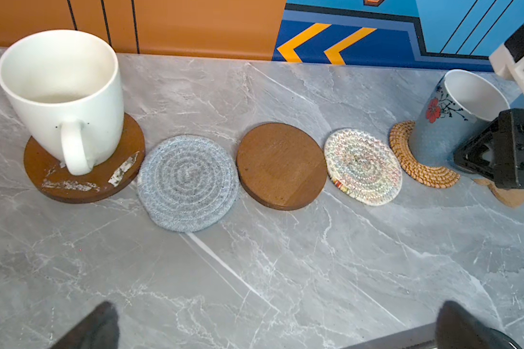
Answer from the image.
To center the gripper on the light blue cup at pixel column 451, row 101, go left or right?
right
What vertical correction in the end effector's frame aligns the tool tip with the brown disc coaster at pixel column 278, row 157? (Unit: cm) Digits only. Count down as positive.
10
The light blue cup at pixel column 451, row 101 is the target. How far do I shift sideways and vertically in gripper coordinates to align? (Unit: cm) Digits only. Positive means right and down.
[20, 4]
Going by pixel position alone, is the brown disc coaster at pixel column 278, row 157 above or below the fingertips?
above
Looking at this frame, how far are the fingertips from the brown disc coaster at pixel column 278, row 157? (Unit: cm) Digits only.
29
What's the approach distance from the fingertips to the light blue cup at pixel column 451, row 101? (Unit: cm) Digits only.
27
